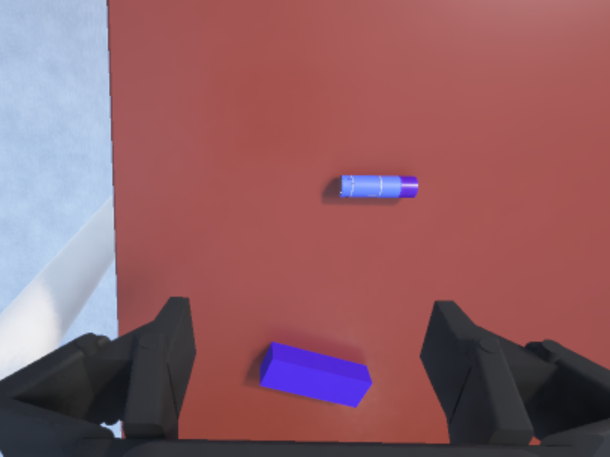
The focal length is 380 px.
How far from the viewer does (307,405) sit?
357 millimetres

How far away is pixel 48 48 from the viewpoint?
96.6 centimetres

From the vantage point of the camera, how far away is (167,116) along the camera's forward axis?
228 mm

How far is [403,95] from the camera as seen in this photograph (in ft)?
0.787

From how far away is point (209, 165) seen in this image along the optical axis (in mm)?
244

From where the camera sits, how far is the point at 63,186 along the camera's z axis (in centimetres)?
113.0

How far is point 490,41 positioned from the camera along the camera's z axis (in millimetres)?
233
